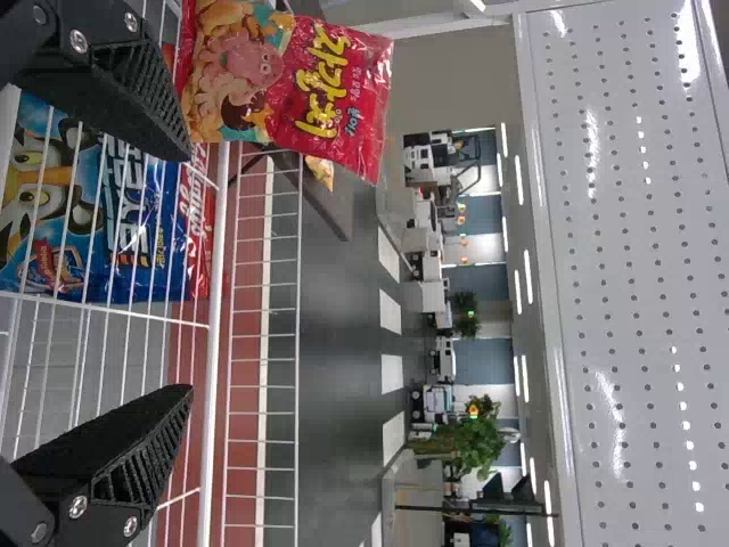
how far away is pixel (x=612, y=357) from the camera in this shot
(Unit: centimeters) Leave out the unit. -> 39.8
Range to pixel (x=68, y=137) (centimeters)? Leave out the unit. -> 43.2
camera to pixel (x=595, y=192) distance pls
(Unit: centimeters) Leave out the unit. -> 42.9
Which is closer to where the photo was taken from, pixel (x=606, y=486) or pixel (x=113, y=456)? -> pixel (x=113, y=456)
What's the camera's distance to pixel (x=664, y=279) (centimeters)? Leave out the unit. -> 39.7
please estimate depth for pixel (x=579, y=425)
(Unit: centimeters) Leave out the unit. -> 39.3
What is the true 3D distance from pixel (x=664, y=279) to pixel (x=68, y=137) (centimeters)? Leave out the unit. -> 57.3
